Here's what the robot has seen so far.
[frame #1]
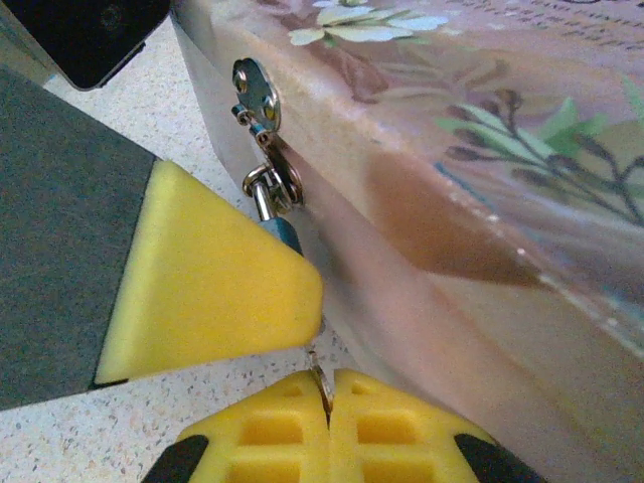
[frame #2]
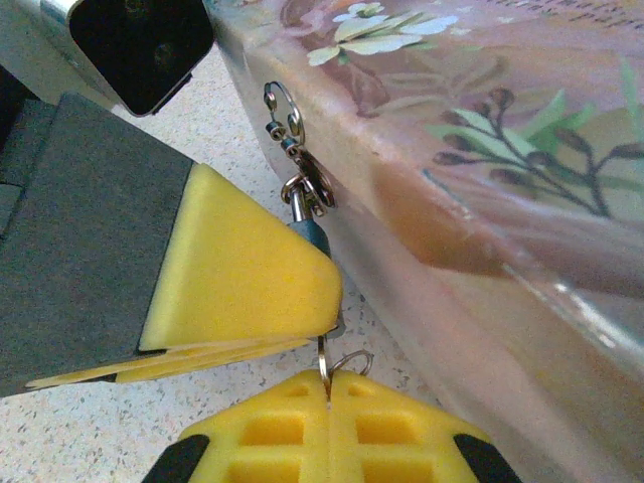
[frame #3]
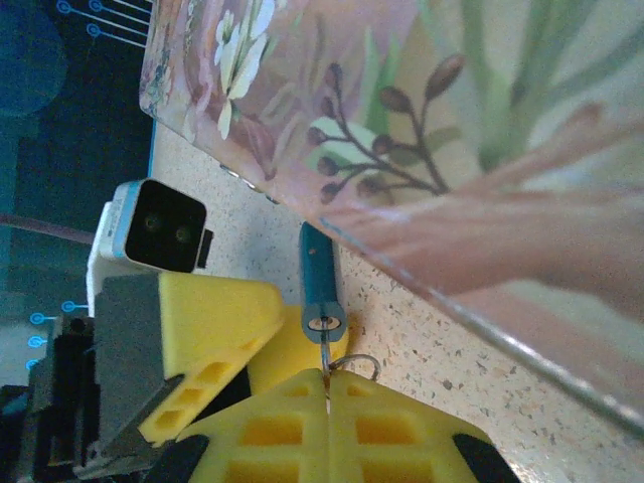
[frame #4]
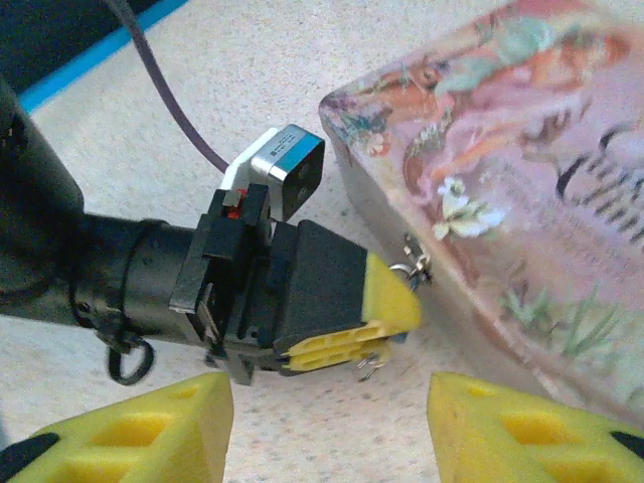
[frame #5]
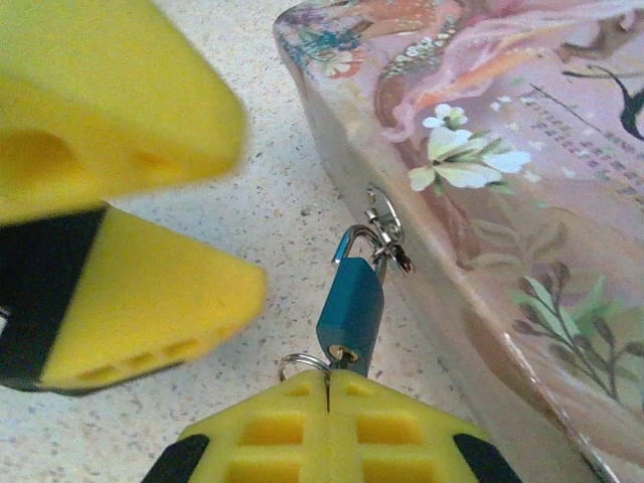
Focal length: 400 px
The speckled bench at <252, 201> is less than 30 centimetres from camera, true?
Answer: yep
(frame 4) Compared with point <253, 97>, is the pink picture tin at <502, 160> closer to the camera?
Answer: yep
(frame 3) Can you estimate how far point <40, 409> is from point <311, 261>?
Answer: 12.0 centimetres
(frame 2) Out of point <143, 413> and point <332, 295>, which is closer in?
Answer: point <332, 295>
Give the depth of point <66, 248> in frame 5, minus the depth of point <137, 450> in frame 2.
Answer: -6.8 centimetres
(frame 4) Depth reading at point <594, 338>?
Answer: 14.5 centimetres
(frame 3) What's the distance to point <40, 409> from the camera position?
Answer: 14.0 centimetres
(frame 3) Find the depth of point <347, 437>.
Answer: 6.3 centimetres
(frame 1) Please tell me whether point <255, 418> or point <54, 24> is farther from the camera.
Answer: point <54, 24>
